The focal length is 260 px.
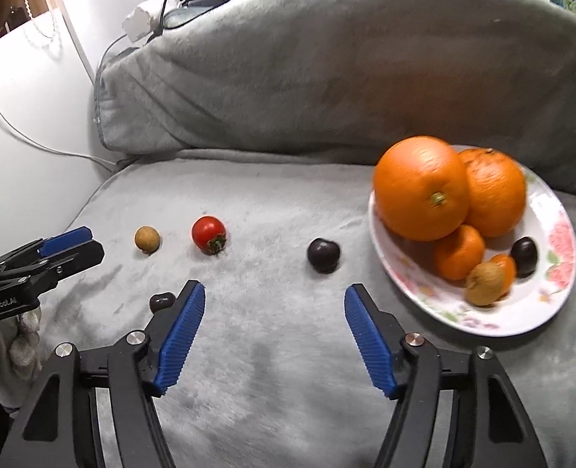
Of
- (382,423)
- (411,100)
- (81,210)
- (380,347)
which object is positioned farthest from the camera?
(81,210)

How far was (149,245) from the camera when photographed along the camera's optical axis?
244 millimetres

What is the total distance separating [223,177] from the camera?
0.310m

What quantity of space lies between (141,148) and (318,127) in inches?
12.14

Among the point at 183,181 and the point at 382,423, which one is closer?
the point at 382,423

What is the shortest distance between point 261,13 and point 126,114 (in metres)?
0.305

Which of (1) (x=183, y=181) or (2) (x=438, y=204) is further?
(1) (x=183, y=181)

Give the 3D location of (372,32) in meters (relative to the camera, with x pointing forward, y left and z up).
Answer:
(0.154, -0.070, 0.158)

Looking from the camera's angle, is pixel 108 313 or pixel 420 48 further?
pixel 108 313

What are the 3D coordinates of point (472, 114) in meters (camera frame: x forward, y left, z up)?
(0.172, -0.167, 0.102)

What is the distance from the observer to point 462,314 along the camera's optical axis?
0.387 feet

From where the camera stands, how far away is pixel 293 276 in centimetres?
19.6

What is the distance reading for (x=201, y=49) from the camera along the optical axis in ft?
0.703

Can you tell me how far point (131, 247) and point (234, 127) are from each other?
192mm

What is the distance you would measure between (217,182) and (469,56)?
300 millimetres

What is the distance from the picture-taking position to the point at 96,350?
0.213 feet

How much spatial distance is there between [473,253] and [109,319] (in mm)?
303

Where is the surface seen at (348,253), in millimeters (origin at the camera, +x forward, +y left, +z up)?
(197, -46, -15)

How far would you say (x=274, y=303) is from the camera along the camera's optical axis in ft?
0.601

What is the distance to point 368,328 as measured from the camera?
0.088 meters

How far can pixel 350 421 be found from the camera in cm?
11.7

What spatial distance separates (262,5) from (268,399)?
1.012 feet

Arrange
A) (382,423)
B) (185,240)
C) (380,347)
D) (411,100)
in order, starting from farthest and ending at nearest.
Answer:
(185,240)
(411,100)
(382,423)
(380,347)
